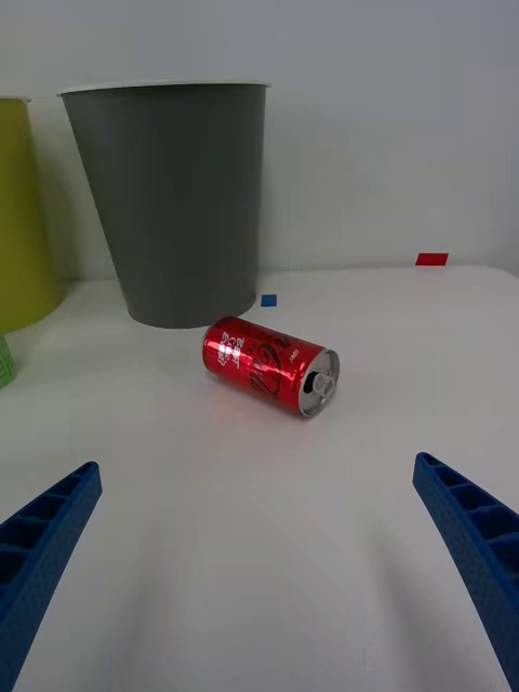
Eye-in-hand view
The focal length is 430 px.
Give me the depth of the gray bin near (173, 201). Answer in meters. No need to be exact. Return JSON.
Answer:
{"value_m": 0.39}
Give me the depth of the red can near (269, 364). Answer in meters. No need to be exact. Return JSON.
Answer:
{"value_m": 0.31}
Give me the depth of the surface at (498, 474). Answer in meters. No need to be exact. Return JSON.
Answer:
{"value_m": 0.26}
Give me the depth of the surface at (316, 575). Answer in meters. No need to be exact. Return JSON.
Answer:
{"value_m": 0.21}
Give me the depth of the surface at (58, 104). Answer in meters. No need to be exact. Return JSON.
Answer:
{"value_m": 0.50}
